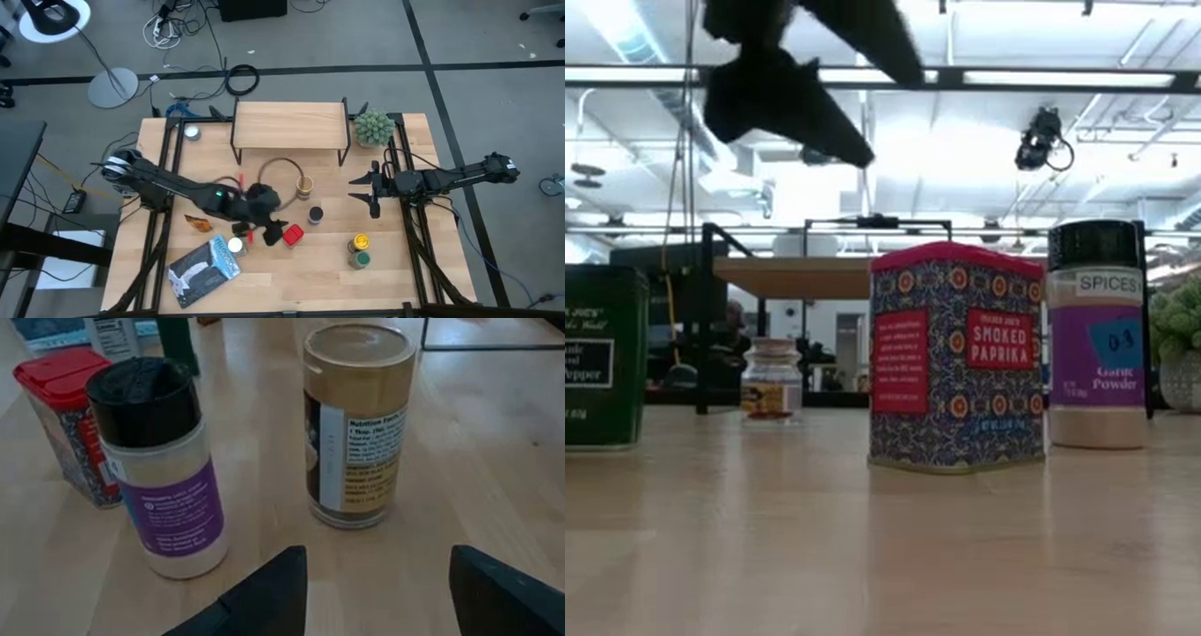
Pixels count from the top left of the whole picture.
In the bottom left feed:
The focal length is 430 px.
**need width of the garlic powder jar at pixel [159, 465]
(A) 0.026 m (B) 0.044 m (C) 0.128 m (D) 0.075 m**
(B)

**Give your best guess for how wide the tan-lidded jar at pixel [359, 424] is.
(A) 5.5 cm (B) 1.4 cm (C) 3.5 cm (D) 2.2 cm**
(A)

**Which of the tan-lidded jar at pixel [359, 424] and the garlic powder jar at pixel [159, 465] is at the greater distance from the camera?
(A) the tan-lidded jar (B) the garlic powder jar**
(A)

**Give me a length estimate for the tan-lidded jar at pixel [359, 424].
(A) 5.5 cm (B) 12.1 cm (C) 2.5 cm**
(B)

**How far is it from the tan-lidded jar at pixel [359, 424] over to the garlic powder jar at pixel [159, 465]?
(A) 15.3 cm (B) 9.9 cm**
(B)

